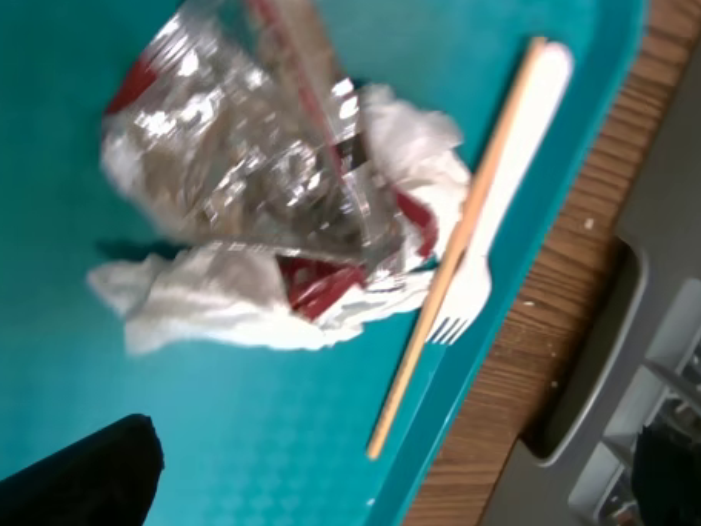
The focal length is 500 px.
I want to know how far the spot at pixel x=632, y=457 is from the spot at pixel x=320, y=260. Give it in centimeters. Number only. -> 20.3
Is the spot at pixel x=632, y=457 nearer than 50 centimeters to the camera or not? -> Yes
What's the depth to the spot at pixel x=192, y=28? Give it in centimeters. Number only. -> 18.2
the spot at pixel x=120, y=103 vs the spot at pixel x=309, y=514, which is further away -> spot at pixel x=309, y=514
